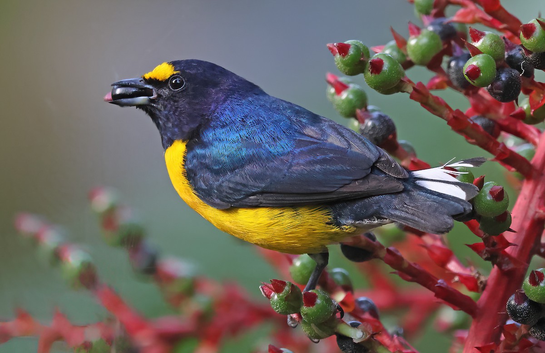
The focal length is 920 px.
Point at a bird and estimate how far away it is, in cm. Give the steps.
Location: (281, 166)
Opposite edges: (104, 98), (450, 229)
Span in the image = √((450 - 104)² + (229 - 98)²) = 370 px
Real span ≈ 11.0 cm
Depth = focal length · real span / span in the image = 920 · 11.0 / 370 = 27.4 cm
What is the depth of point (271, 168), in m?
0.274
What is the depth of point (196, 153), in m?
0.294
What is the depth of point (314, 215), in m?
0.267
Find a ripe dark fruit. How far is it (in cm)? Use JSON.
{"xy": [358, 251], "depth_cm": 24.5}
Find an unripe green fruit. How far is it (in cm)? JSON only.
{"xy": [383, 73], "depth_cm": 22.4}
